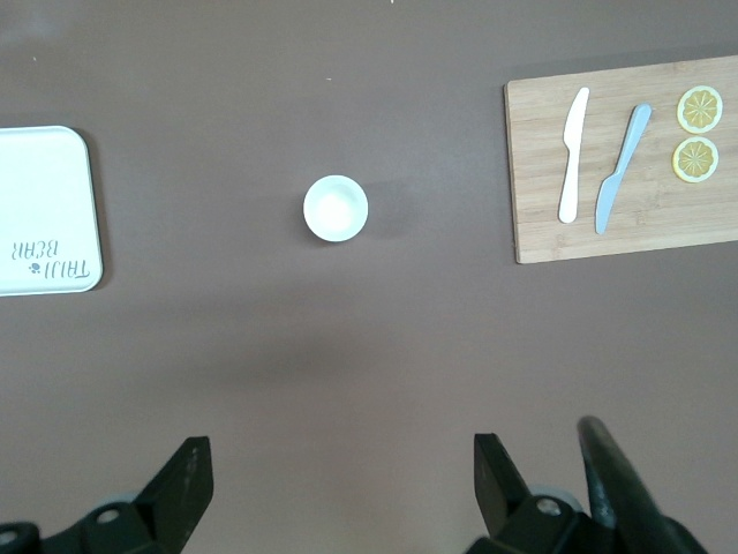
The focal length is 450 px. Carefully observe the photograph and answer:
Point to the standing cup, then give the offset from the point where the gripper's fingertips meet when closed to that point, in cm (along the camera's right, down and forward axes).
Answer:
(337, 207), offset (-3.2, -14.8, 39.0)

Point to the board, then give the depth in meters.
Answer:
[649, 191], 0.593 meters

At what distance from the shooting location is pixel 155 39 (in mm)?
574

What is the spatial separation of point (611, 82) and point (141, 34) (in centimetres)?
61.3

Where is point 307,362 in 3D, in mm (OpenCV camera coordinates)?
(-91, 119, 631)

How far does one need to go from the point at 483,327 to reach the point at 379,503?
0.305m

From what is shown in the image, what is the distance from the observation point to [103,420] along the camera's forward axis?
25.19 inches

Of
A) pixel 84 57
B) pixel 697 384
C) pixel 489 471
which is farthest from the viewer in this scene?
pixel 697 384

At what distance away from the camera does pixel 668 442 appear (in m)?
0.650

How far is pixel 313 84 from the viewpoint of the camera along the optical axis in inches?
22.96

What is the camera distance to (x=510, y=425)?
0.644 m

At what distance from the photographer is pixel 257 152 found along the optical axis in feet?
1.948

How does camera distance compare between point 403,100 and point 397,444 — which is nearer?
point 403,100

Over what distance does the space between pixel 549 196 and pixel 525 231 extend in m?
0.055

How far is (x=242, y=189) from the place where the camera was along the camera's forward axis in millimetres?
600

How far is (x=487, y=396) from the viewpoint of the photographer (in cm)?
63.8

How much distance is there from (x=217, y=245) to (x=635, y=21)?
62.6cm

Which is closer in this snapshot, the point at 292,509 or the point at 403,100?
the point at 403,100

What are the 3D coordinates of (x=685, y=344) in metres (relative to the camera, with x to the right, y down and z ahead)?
(0.448, 0.094, 0.630)
